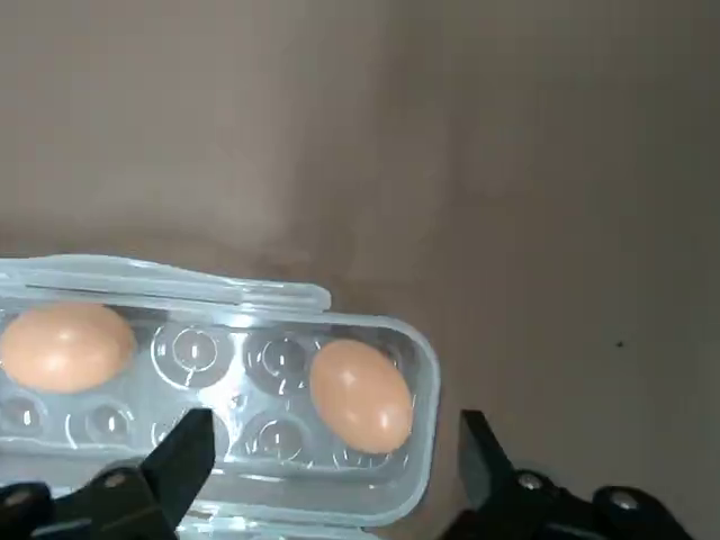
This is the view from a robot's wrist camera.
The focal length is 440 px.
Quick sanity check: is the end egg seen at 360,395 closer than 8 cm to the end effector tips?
Yes.
